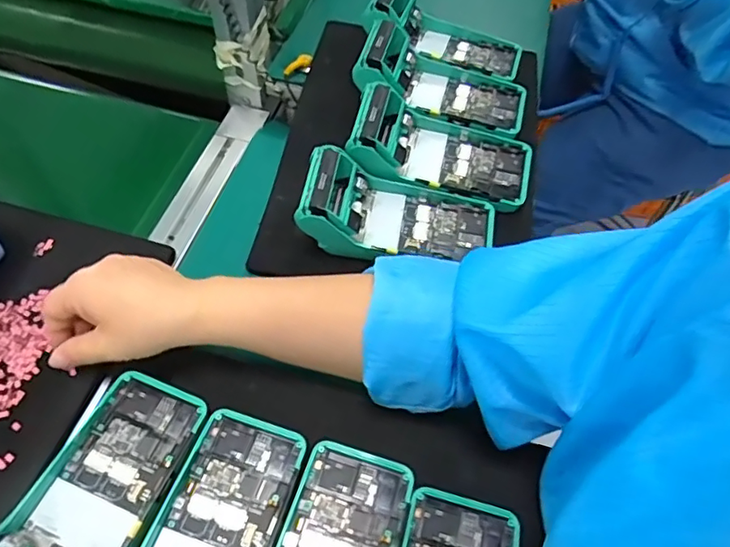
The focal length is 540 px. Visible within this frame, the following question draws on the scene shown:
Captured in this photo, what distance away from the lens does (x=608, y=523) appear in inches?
9.68

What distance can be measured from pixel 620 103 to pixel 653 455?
0.678 metres

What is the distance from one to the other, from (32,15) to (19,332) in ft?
1.501

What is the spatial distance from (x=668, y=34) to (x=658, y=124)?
0.126 m

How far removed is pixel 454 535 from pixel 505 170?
1.062 feet

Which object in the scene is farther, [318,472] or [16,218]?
[16,218]

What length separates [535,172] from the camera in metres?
0.863

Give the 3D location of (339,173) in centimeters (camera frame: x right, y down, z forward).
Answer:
(-2.3, -9.0, 48.5)

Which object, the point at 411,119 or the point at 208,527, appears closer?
the point at 208,527

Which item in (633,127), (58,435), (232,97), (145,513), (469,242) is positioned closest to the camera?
(145,513)

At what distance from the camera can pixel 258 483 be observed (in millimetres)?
368

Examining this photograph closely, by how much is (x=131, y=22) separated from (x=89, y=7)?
2.24 inches

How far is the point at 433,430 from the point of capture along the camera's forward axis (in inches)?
16.03

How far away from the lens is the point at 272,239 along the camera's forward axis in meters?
0.506

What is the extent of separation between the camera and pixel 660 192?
823 millimetres

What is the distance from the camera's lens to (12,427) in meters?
0.388

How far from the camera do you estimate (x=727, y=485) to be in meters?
0.203

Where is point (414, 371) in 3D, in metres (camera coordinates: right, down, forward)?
(0.033, 0.065, 0.361)

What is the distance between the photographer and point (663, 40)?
690 mm

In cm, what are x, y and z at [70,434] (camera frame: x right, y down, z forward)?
(-20.6, 11.2, 37.8)

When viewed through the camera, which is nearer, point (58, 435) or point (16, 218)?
point (58, 435)

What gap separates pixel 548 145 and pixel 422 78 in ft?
1.186

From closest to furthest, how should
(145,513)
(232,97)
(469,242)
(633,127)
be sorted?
(145,513), (469,242), (232,97), (633,127)
